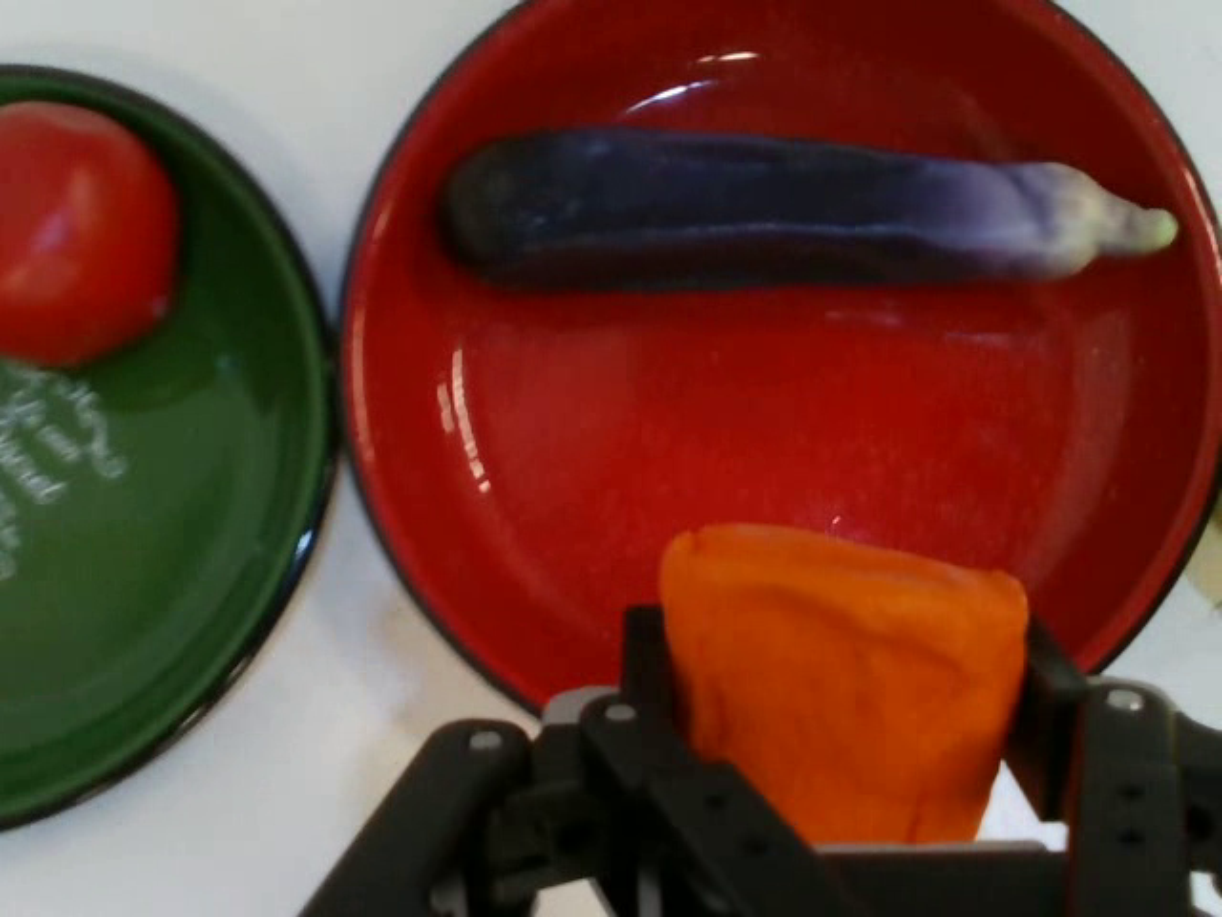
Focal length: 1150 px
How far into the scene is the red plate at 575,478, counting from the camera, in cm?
roughly 34.9 centimeters
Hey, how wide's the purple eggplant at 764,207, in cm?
roughly 4.0 centimeters
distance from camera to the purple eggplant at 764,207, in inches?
roughly 12.8 inches
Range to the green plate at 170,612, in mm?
roughly 347 millimeters
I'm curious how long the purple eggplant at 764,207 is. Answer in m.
roughly 0.205 meters
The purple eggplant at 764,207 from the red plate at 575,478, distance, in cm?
roughly 9.7 centimeters
